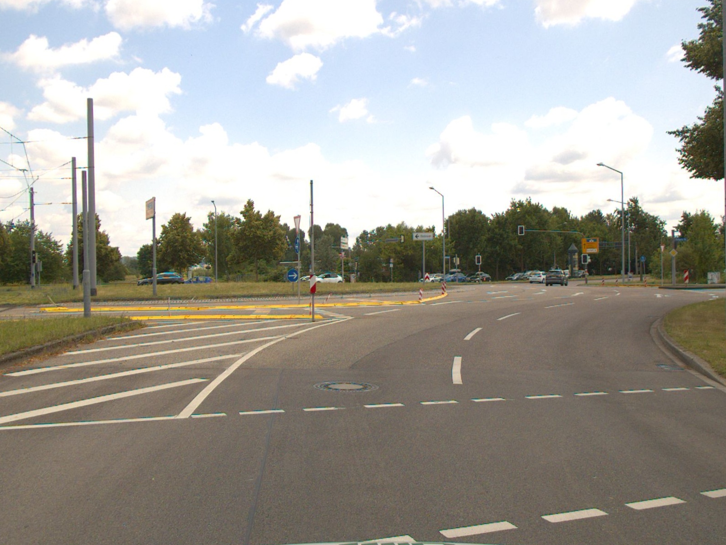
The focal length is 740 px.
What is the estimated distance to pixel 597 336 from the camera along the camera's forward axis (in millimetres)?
16619

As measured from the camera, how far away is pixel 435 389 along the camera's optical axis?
9.38 m

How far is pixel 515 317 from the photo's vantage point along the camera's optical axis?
22212 millimetres

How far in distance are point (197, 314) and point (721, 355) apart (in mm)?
15528

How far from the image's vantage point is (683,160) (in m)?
20.9

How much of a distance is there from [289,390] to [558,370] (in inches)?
177

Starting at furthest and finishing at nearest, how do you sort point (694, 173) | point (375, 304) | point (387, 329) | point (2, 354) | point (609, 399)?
point (375, 304)
point (694, 173)
point (387, 329)
point (2, 354)
point (609, 399)

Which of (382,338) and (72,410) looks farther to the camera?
(382,338)

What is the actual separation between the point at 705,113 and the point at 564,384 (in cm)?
1403

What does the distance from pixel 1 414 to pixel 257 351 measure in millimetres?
5937

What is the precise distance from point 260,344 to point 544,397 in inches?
275

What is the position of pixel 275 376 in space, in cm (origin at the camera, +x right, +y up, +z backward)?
(-122, -137, -1032)

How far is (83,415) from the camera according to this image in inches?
301

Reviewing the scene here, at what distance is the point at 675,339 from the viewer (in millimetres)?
15031

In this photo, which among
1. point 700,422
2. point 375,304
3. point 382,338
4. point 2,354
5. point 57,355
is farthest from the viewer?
point 375,304

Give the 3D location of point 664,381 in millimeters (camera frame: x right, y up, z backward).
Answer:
(4227, -1459, -10410)

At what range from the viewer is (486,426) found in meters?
7.27

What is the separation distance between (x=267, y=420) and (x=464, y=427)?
76.7 inches

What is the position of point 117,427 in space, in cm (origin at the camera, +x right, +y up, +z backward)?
(-234, -141, -705)

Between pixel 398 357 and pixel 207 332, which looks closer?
pixel 398 357

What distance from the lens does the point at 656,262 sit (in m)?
78.1

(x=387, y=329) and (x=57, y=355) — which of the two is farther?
(x=387, y=329)

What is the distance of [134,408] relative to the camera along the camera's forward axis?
7.91 metres
